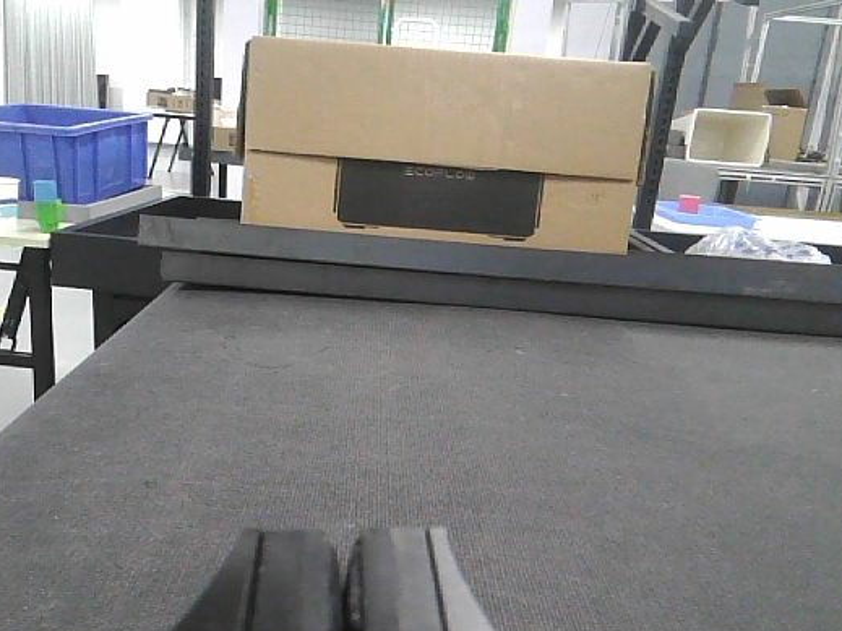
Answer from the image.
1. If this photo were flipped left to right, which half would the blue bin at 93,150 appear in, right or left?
right
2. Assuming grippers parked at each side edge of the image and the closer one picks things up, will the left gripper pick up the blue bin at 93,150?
yes
